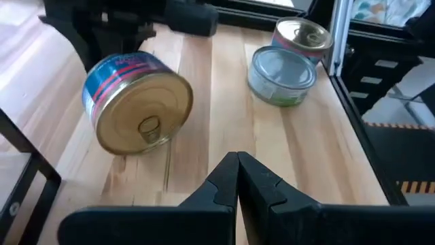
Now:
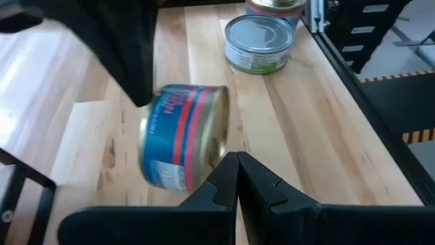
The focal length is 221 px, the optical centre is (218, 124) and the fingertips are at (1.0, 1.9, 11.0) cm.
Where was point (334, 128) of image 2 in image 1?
[341, 171]
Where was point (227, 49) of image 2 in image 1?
[250, 75]
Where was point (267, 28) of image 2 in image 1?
[292, 63]
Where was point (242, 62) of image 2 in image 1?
[263, 91]
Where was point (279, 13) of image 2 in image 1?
[304, 51]
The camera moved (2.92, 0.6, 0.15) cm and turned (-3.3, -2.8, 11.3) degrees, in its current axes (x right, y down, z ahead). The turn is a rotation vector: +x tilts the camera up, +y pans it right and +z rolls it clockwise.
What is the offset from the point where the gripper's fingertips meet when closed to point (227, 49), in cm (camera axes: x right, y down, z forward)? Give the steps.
Same point in image 1: (250, 75)
Lens distortion: small
Corrected for the turn = (250, 75) rotated by (3.3, 2.8, -11.3) degrees = (250, 55)
Parallax in x = 250 - 227 = 23 px
Pixels from centre = 250 - 218 = 32 px
Depth = (focal length * move right - pixels from centre * move ahead) / parallax = (221 * 2.92 - 32 * 0.15) / 23 = (645.32 - 4.8) / 23 = 640.52 / 23 = 27.8 cm
Right of the camera = (x - centre x) * depth / focal length = (227 - 218) * 27.8 / 221 = 1.1 cm
Down from the camera = (y - centre y) * depth / focal length = (49 - 124) * 27.8 / 221 = -9.4 cm
From the fingertips = (right, down, depth) - fingertips = (1.1, -9.4, 27.8) - (1.0, 1.9, 11.0) = (0.1, -11.3, 16.8) cm
Between the fingers? no
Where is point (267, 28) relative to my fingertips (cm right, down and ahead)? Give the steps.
Same point in image 1: (292, 63)
Lens distortion: small
Corrected for the turn = (292, 63) rotated by (3.3, 2.8, -11.3) degrees = (290, 33)
Parallax in x = 290 - 267 = 23 px
Pixels from centre = 290 - 218 = 72 px
Depth = (focal length * move right - pixels from centre * move ahead) / parallax = (221 * 2.92 - 72 * 0.15) / 23 = (645.32 - 10.8) / 23 = 634.52 / 23 = 27.6 cm
Right of the camera = (x - centre x) * depth / focal length = (267 - 218) * 27.6 / 221 = 6.1 cm
Down from the camera = (y - centre y) * depth / focal length = (28 - 124) * 27.6 / 221 = -12.0 cm
From the fingertips = (right, down, depth) - fingertips = (6.1, -12.0, 27.6) - (1.0, 1.9, 11.0) = (5.1, -13.9, 16.6) cm
Between the fingers? no
